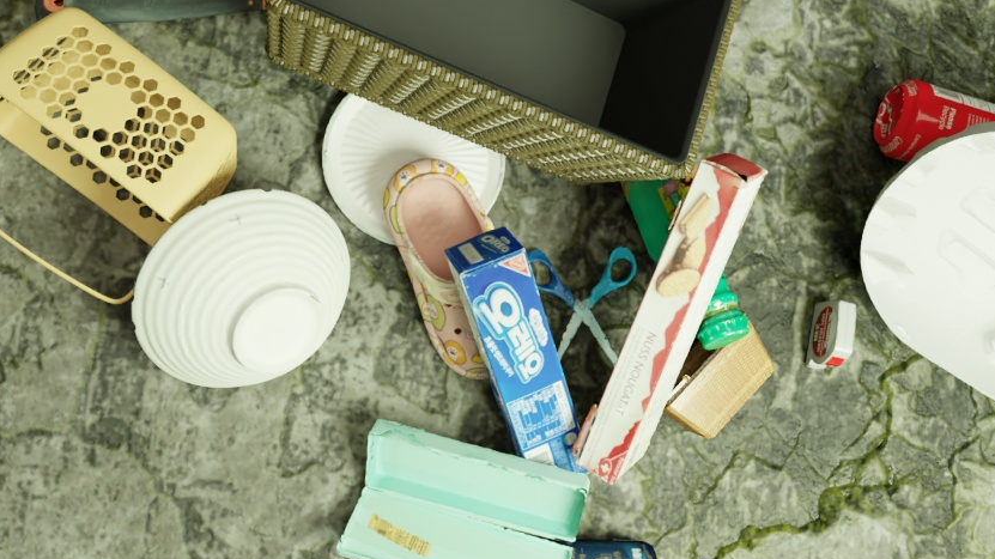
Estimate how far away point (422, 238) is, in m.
0.879
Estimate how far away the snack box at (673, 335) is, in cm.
87.7
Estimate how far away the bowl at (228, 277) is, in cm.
84.9
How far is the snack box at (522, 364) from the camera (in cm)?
89.5
